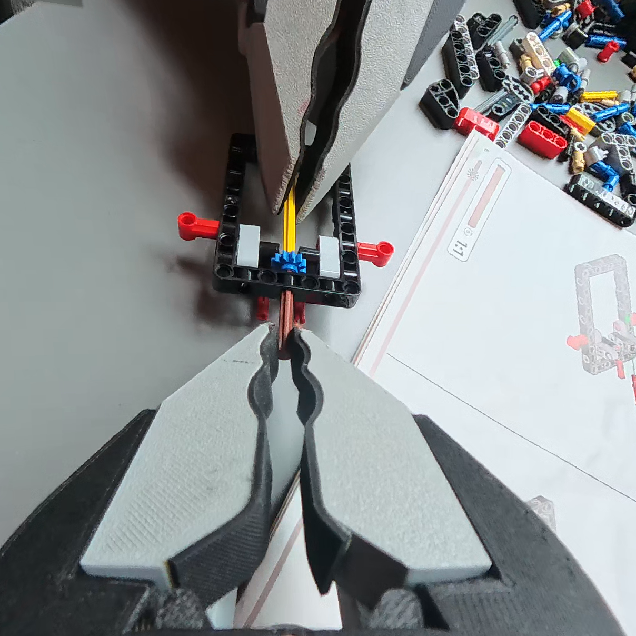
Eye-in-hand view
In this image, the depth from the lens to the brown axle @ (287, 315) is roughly 0.158m.
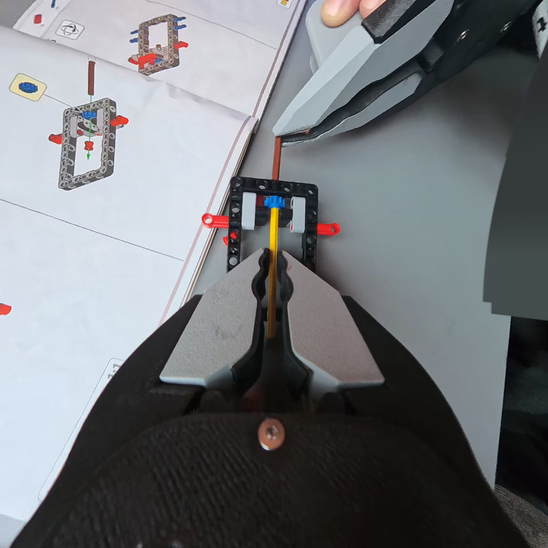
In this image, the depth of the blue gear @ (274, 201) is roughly 0.145m.
